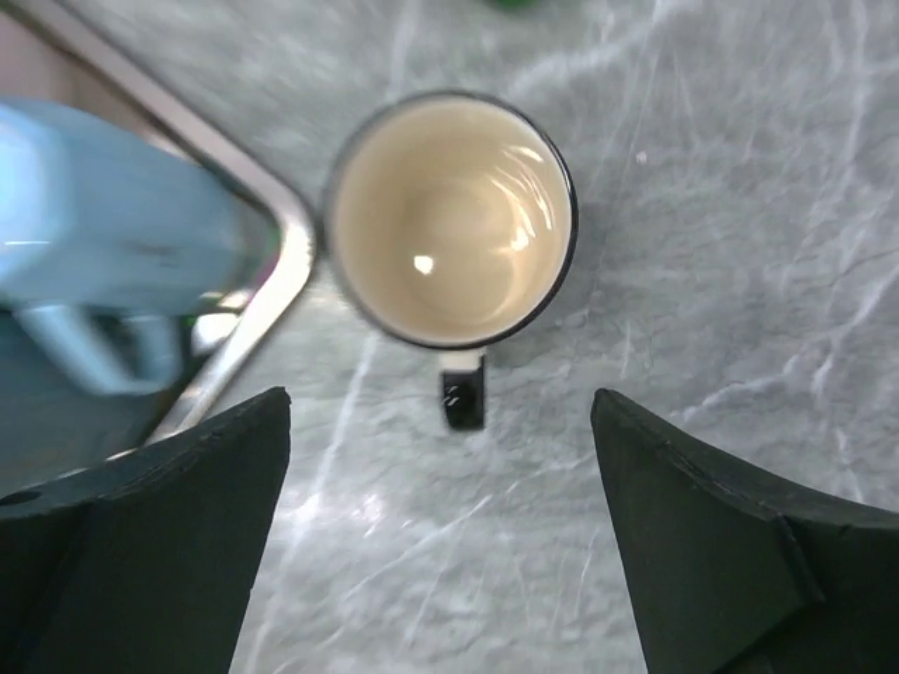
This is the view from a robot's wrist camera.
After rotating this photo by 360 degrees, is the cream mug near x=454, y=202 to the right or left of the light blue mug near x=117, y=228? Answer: Right.
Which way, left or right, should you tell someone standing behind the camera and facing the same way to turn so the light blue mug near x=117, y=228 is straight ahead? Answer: Left.
